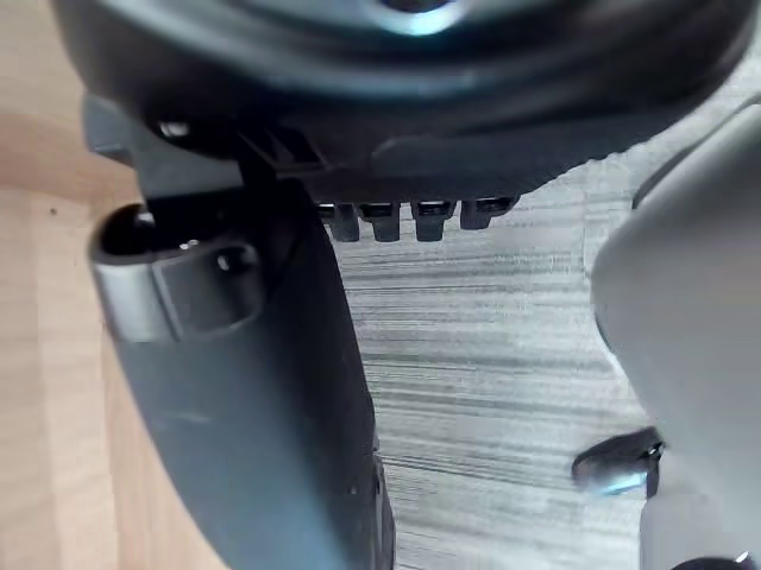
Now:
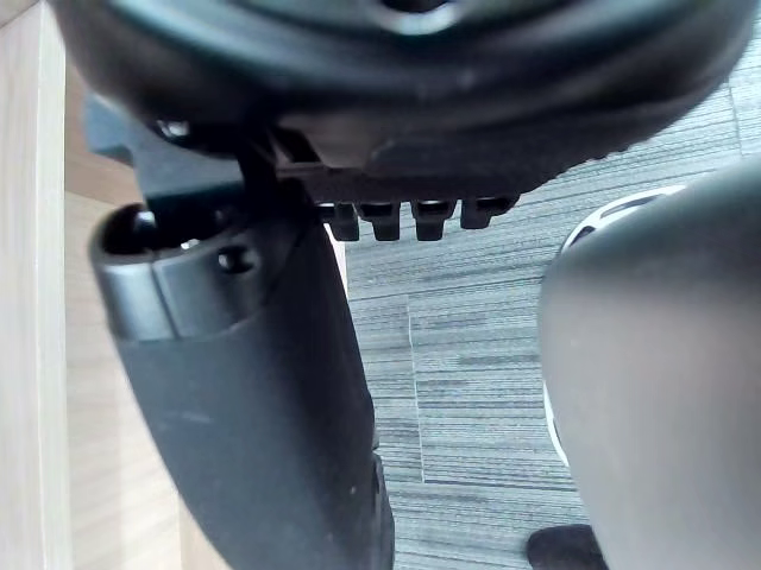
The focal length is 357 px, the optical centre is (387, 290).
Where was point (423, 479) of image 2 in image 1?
hidden
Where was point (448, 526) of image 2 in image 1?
hidden
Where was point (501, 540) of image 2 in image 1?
hidden
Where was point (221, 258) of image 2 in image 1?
on the gripper
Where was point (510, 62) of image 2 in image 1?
on the gripper
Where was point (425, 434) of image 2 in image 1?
hidden
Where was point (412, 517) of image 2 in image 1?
hidden
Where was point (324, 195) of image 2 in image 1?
on the gripper
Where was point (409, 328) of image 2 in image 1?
hidden
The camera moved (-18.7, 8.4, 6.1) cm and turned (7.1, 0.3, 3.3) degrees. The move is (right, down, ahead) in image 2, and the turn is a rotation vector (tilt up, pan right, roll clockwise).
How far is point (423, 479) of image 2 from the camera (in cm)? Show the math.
In image 1: hidden, so can't triangulate
Depth by eye: about 59.3 cm
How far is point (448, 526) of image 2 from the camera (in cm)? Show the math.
In image 1: hidden, so can't triangulate
Depth by eye: about 57.6 cm
